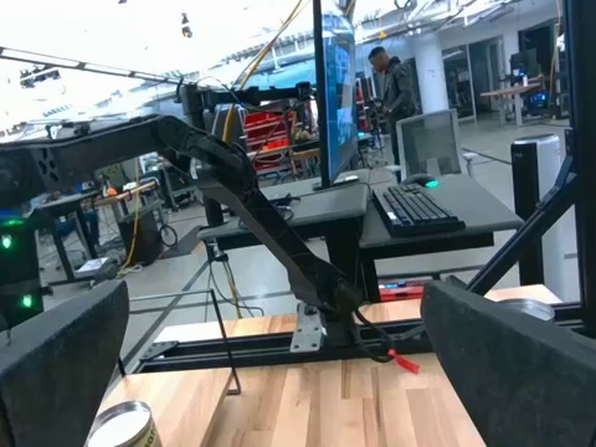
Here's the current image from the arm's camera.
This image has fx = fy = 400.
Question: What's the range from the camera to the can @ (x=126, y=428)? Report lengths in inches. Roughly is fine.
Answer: 15

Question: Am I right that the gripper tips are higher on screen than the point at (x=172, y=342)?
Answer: yes

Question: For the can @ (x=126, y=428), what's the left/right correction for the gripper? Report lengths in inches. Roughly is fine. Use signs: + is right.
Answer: -5

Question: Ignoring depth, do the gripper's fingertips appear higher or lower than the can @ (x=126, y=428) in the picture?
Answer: higher

